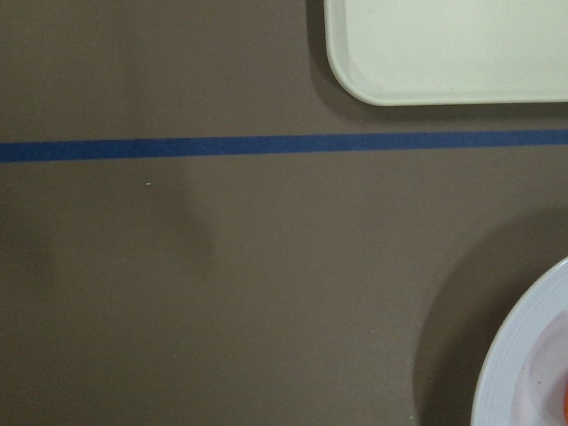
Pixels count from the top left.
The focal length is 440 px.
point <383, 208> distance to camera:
0.267 metres
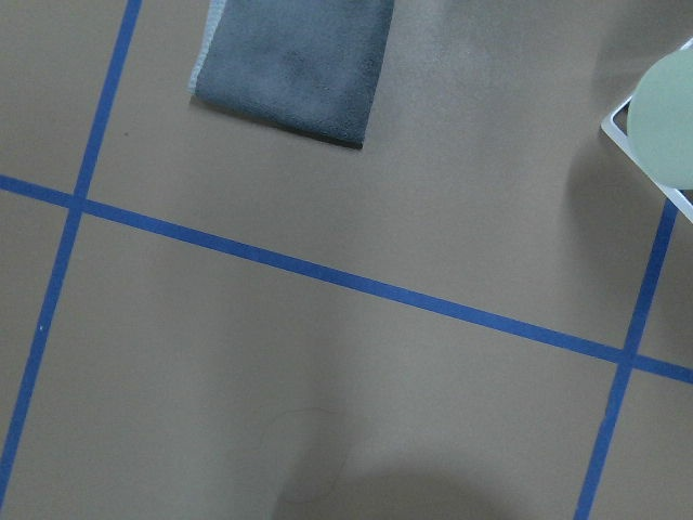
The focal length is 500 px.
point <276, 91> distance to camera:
0.340 metres
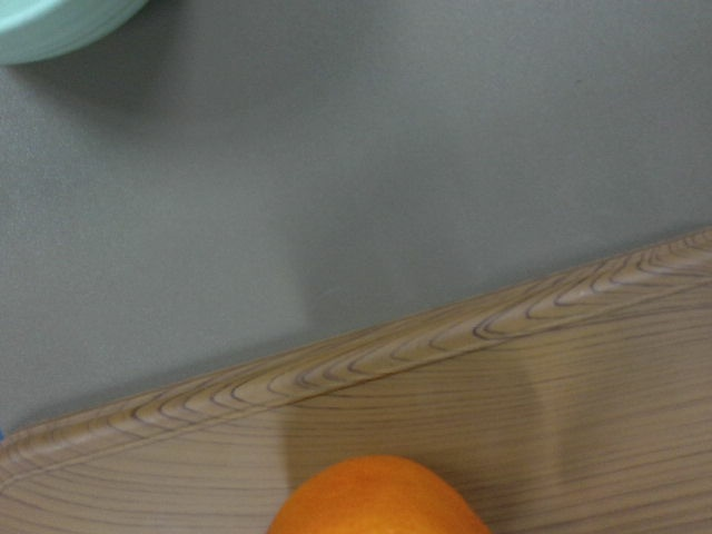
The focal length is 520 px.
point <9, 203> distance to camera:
0.186 metres
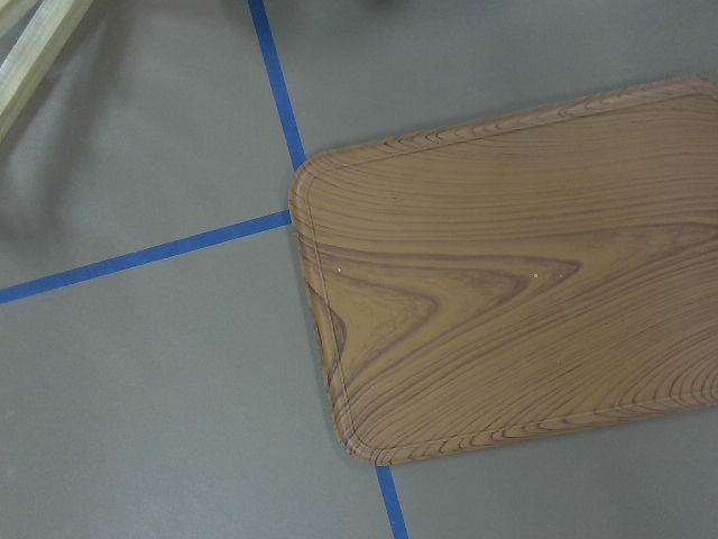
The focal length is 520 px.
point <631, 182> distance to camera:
0.342 metres
